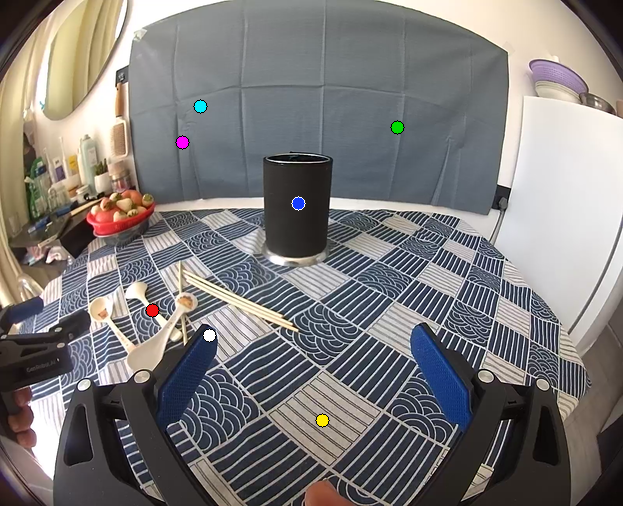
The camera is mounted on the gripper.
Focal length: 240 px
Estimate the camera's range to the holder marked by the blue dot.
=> 0.332 metres
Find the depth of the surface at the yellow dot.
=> 0.177 metres
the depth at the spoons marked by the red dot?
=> 0.265 metres
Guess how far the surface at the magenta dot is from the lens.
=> 0.540 metres
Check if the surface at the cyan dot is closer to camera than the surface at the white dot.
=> no
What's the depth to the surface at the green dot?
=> 0.528 metres
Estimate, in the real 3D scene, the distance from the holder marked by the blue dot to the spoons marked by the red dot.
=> 0.255 metres
